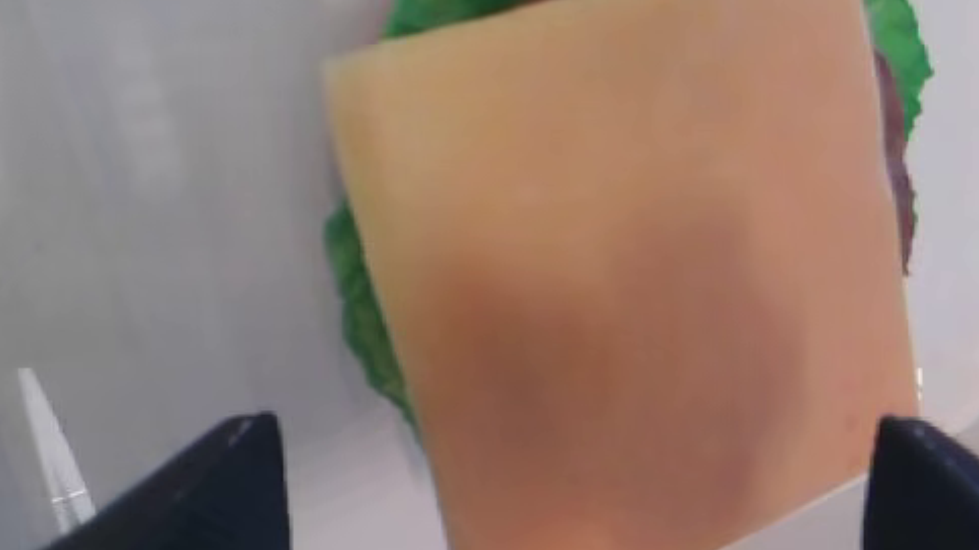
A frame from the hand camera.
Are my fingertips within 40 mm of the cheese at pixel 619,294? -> yes
